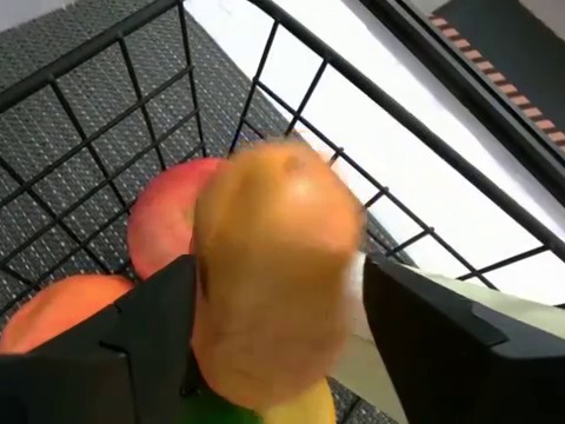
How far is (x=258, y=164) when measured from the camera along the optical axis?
0.364 feet

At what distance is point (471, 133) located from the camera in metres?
0.308

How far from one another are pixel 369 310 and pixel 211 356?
53mm

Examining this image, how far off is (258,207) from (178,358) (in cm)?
4.3

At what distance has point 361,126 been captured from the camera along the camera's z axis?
0.948 ft

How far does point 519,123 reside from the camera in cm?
30.9

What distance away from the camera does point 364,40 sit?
1.045ft

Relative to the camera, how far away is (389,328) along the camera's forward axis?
0.302 feet

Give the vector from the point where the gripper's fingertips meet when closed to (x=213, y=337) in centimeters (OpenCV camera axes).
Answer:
(-2.3, 2.1, 0.8)

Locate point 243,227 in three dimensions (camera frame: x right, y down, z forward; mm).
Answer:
(-11, 4, 105)

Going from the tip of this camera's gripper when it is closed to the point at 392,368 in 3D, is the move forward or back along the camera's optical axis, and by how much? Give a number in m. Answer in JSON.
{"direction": "back", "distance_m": 0.019}

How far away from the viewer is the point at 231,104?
0.270 metres

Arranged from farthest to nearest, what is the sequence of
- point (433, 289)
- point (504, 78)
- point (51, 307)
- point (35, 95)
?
point (504, 78) → point (35, 95) → point (51, 307) → point (433, 289)

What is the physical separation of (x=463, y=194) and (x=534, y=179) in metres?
0.066

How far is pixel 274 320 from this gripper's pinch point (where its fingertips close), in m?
0.015

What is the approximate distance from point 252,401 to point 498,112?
0.285 m

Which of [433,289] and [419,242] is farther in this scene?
[419,242]

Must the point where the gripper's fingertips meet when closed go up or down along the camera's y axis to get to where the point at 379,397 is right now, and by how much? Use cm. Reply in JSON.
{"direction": "down", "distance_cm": 5.3}

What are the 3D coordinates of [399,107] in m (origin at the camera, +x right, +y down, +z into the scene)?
(0.042, -0.037, 0.140)

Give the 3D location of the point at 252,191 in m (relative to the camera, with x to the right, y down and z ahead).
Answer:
(-0.009, -0.006, 0.107)

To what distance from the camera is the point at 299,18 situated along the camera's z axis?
0.311m

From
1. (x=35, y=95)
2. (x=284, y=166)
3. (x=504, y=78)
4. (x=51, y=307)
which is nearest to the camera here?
(x=284, y=166)

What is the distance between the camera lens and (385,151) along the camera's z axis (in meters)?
0.286

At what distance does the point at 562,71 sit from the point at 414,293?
1.978 metres

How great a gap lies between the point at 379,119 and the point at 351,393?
0.192 m

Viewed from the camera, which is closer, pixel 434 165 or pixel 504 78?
pixel 434 165
